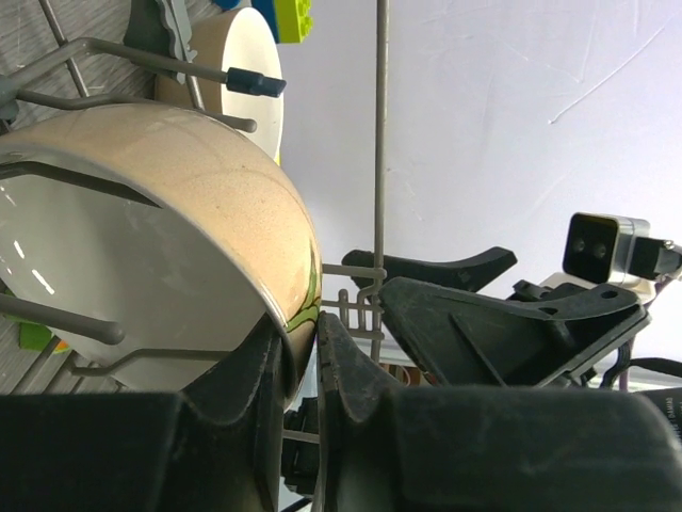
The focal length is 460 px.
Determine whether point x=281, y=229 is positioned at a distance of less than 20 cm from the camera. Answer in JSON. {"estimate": true}
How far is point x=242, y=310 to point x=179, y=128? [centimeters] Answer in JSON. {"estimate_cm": 7.5}
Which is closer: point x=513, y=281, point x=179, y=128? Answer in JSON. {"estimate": "point x=179, y=128"}
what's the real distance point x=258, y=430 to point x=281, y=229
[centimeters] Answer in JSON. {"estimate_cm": 5.8}
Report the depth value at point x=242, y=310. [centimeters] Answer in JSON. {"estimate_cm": 16.9}
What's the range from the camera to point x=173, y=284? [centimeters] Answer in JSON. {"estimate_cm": 17.6}
